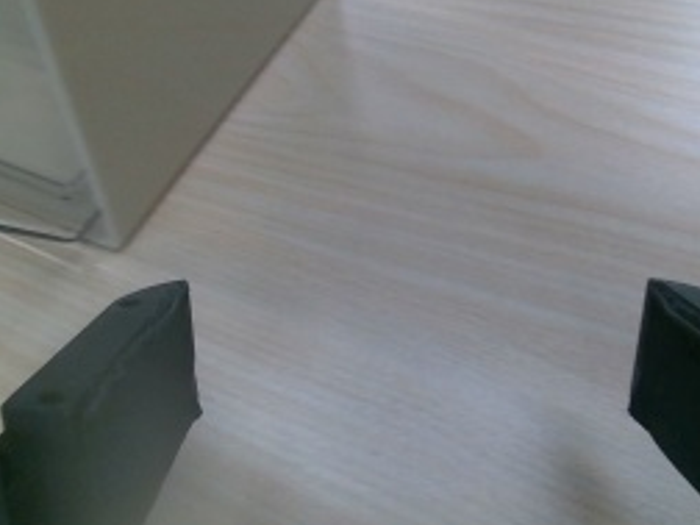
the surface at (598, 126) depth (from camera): 166 mm
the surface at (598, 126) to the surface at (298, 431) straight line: 115 mm
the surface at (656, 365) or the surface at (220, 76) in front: The surface at (656, 365)
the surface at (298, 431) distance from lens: 127 mm
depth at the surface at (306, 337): 139 mm
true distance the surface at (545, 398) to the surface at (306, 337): 54 mm
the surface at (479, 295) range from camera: 141 mm
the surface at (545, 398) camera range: 126 mm
